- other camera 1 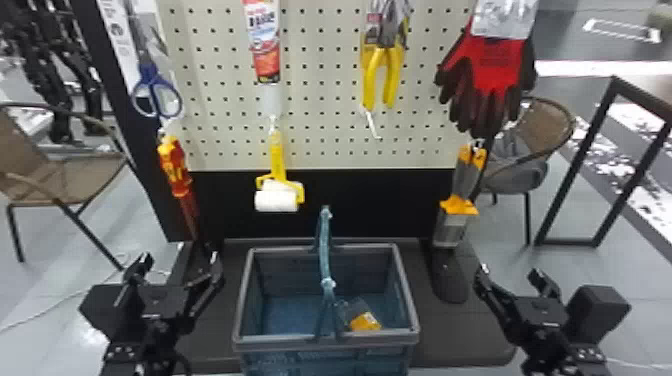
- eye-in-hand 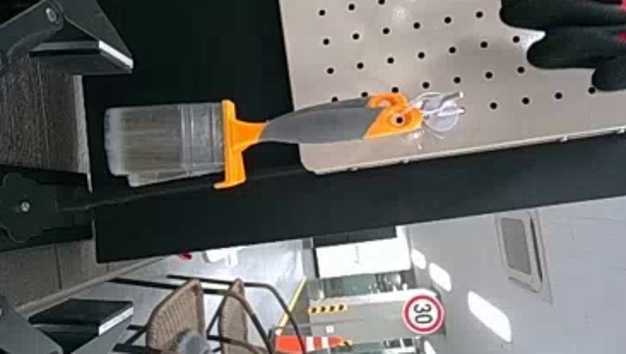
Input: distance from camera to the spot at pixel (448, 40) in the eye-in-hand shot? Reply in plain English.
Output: The distance from the camera to the spot at pixel (448, 40) in the eye-in-hand shot is 35.3 centimetres.
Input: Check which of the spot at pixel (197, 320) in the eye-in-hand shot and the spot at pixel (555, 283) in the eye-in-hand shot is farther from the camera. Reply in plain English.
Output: Of the spot at pixel (197, 320) in the eye-in-hand shot and the spot at pixel (555, 283) in the eye-in-hand shot, the more distant from the viewpoint is the spot at pixel (555, 283) in the eye-in-hand shot.
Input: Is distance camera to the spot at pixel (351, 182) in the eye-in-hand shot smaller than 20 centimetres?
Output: No
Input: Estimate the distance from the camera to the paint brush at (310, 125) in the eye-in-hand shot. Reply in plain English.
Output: The picture puts the paint brush at (310, 125) in the eye-in-hand shot at a depth of 26.3 centimetres.
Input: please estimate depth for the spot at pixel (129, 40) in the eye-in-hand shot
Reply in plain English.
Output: The spot at pixel (129, 40) in the eye-in-hand shot is at a depth of 42.7 centimetres.
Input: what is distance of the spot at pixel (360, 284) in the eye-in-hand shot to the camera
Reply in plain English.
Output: From the lens, the spot at pixel (360, 284) in the eye-in-hand shot is about 407.4 centimetres away.
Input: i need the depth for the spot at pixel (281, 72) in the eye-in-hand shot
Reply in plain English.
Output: Measured from the camera, the spot at pixel (281, 72) in the eye-in-hand shot is 40.4 centimetres away.
